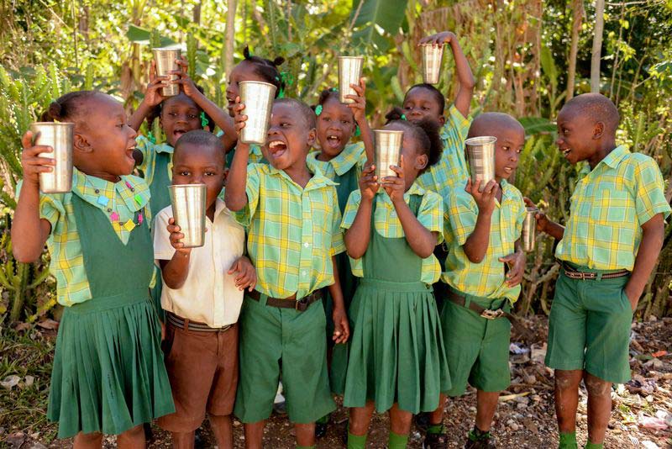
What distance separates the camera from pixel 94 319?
2.45m

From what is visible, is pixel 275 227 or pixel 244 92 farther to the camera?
pixel 275 227

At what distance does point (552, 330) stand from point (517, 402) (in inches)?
37.2

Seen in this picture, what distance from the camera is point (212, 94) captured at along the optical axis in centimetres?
488

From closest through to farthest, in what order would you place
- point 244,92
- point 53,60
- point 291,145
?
point 244,92
point 291,145
point 53,60

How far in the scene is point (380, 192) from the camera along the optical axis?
298 centimetres

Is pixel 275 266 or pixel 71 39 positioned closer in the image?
pixel 275 266

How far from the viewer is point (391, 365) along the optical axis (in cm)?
292

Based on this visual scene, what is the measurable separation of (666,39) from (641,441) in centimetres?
399

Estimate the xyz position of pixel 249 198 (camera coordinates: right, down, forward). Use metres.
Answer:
(-0.40, -0.12, 2.69)

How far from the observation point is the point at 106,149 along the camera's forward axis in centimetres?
244

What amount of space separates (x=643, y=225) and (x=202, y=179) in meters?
2.21

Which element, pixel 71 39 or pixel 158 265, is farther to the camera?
pixel 71 39

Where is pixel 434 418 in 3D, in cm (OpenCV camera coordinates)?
(57, 111, 336)

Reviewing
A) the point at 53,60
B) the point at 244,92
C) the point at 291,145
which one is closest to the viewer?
the point at 244,92

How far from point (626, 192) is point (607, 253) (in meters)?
0.32

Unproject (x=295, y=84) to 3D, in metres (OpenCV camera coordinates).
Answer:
(-0.32, -1.08, 4.53)

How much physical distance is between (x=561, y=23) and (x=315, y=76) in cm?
372

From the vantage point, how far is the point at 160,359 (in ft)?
8.71

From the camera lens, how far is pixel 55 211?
229 centimetres

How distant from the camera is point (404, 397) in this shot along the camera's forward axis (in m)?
2.91

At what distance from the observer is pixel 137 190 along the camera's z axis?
2.62m

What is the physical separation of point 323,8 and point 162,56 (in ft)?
22.2
